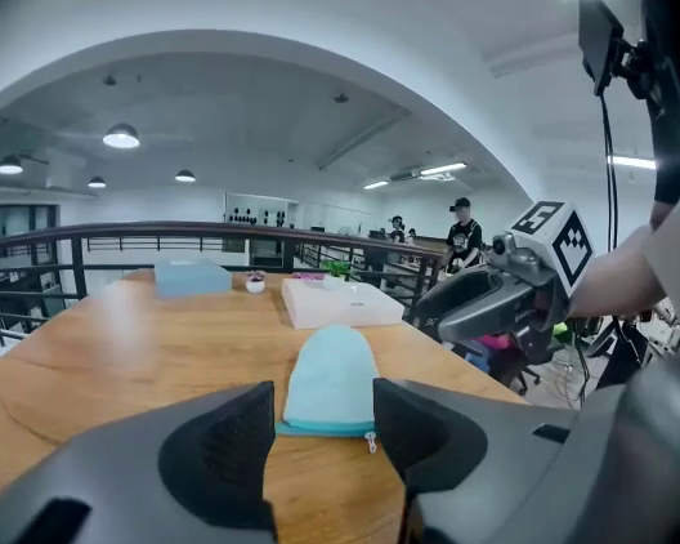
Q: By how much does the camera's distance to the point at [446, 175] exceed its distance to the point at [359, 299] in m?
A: The gap is 3.55 meters.
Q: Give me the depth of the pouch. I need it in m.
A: 0.26 meters, roughly.
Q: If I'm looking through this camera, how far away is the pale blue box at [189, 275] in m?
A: That's 0.51 meters.
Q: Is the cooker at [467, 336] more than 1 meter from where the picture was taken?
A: This image doesn't seem to have a cooker in it.
